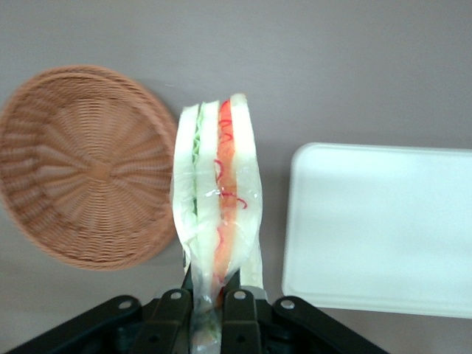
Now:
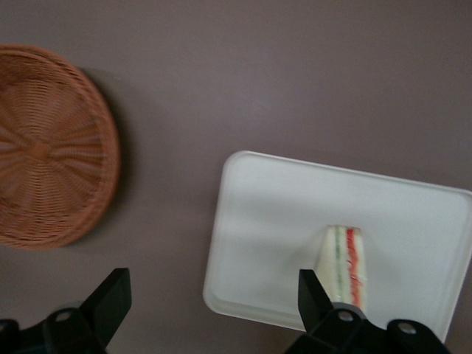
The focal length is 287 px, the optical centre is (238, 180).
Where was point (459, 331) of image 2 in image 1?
out of view
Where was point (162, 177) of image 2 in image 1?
hidden
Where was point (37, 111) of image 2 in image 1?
[93, 131]
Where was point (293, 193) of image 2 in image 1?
[363, 179]
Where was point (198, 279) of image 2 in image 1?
[275, 275]
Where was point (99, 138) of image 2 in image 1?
[161, 149]
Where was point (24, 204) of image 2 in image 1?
[92, 226]
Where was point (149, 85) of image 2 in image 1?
[204, 88]
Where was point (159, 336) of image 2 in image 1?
hidden
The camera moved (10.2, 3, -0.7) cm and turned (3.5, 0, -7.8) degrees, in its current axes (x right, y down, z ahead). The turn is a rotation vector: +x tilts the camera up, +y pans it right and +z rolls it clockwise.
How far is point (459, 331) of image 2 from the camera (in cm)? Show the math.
Same point in image 1: out of view, so can't triangulate
Depth by eye ≈ 44.1 cm
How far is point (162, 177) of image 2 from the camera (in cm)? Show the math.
Same point in image 1: hidden, so can't triangulate
Depth by eye ≈ 44.9 cm
